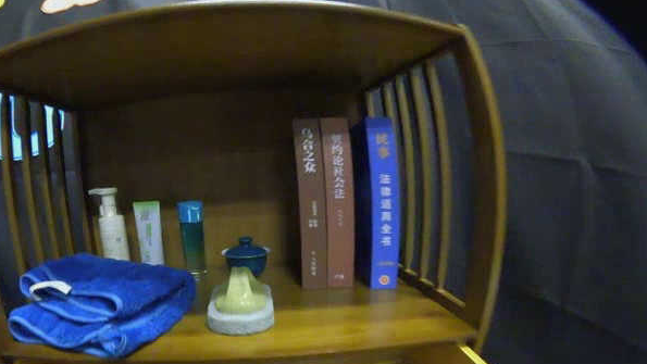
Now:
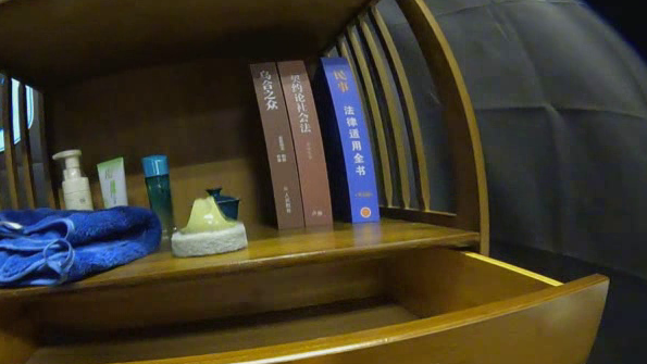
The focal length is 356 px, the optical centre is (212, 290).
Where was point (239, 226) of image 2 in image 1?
[268, 304]
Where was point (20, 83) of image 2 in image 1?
[53, 108]
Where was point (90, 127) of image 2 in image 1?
[125, 154]
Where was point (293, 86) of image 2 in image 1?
[332, 147]
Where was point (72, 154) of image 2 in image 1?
[108, 192]
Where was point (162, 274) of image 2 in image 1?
[201, 358]
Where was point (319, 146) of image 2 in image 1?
[350, 212]
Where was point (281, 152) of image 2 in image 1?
[313, 217]
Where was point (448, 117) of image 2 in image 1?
[478, 217]
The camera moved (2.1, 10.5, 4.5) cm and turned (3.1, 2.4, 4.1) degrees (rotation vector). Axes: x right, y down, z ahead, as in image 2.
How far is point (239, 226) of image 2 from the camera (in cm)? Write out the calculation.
Same point in image 1: (268, 304)
Lens distortion: too large to triangulate
Depth ≈ 33.4 cm
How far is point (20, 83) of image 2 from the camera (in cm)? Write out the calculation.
Same point in image 1: (53, 108)
Lens distortion: too large to triangulate
Depth ≈ 43.0 cm
